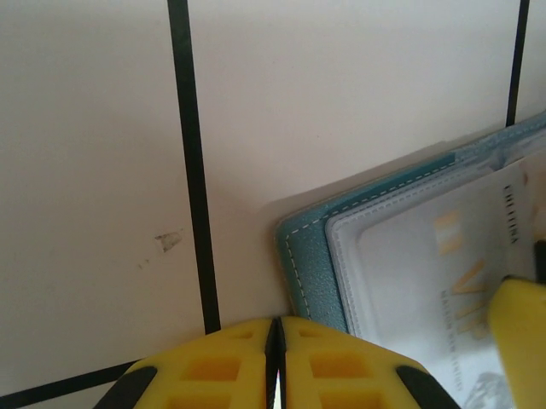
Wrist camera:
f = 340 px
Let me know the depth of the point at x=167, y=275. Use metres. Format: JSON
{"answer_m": 0.075}
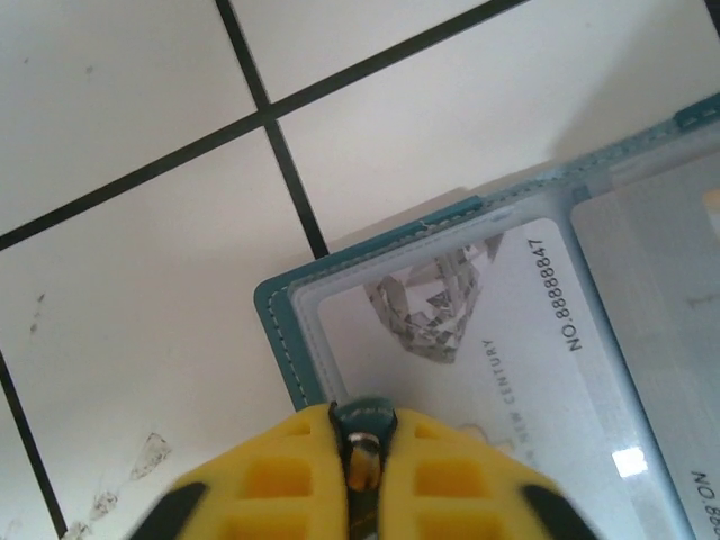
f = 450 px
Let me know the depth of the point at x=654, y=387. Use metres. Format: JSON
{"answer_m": 0.098}
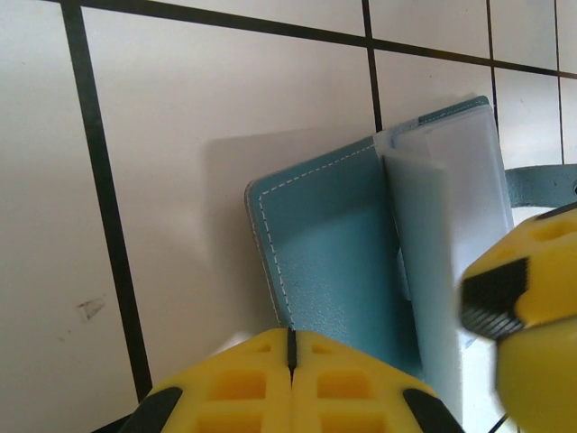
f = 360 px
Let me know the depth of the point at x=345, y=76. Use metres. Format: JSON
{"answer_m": 0.128}
